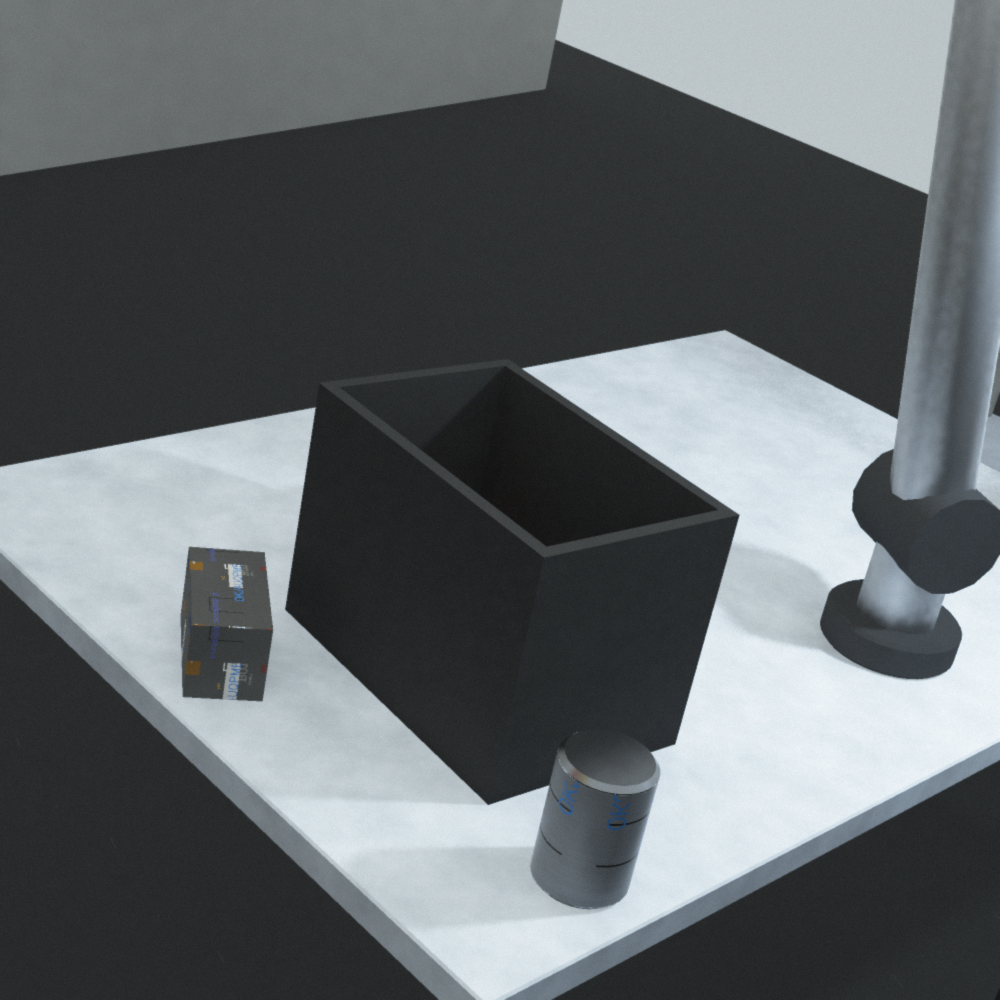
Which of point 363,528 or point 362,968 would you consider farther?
point 362,968

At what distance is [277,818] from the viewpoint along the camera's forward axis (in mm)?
1277

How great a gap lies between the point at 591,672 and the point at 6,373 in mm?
2403

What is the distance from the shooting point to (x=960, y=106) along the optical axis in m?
1.391

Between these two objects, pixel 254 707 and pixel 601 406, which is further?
pixel 601 406

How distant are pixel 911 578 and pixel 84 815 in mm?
1231

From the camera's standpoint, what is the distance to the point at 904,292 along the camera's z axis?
503.7 cm

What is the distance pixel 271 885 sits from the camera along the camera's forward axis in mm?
2253

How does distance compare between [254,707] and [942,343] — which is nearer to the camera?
[254,707]

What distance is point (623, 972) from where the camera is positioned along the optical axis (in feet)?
7.319

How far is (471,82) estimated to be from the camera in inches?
237.74

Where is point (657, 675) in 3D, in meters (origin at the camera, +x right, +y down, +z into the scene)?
(0.126, 0.140, 1.386)

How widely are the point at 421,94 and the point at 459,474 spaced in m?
4.478

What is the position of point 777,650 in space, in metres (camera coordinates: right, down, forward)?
(0.260, 0.141, 1.622)

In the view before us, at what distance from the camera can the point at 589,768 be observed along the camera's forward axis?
3.948ft

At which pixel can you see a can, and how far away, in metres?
[594,818], 1.200 metres

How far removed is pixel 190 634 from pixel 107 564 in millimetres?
218

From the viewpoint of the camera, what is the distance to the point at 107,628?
1.446 meters
